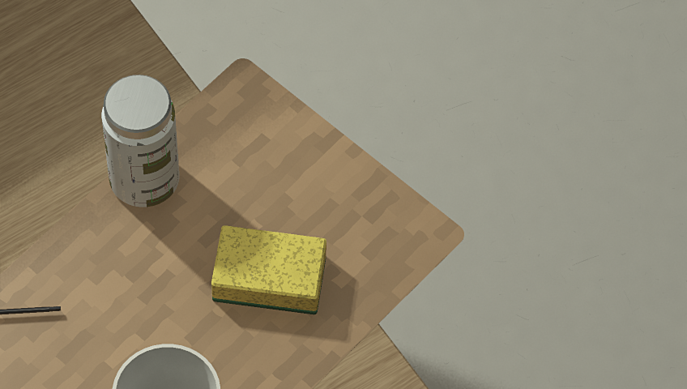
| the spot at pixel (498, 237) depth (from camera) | 3.41 m. |
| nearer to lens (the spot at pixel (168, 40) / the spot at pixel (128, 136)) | The spot at pixel (128, 136). |
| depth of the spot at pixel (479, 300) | 3.37 m. |
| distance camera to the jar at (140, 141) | 2.43 m. |
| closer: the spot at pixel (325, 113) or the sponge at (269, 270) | The sponge at (269, 270). |
